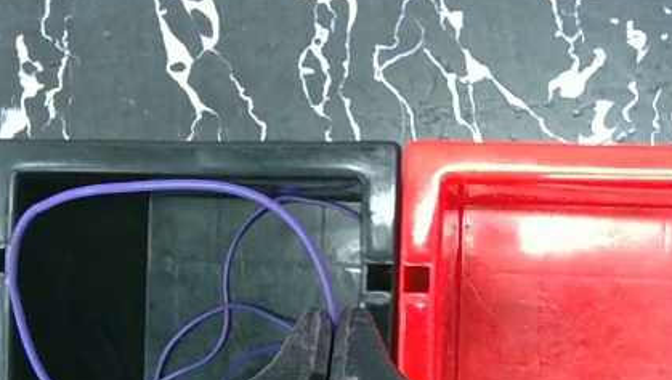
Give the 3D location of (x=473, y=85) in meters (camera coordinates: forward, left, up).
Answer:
(0.254, -0.050, 0.038)

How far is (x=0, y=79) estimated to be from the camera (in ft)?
0.988

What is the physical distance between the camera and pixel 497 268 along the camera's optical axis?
24.2cm

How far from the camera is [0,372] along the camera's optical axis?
199 millimetres

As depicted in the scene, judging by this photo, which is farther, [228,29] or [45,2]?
[45,2]

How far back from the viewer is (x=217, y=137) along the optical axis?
27.6 cm

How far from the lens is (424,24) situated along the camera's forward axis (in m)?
0.260

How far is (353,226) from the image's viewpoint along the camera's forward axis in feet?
0.841

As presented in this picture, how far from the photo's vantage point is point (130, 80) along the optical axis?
28.7cm

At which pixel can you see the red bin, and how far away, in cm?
[653,268], 23.0 cm

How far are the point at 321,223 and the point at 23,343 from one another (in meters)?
0.108

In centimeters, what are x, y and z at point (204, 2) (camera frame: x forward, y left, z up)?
(28.2, 5.1, 7.3)

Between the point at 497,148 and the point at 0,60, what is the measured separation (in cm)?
22.7

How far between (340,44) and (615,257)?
0.415 ft

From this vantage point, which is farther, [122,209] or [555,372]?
[122,209]

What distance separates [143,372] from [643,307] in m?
0.187

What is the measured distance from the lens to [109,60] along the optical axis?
0.290 m

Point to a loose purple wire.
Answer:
(172, 185)

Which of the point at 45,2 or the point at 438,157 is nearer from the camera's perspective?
the point at 438,157
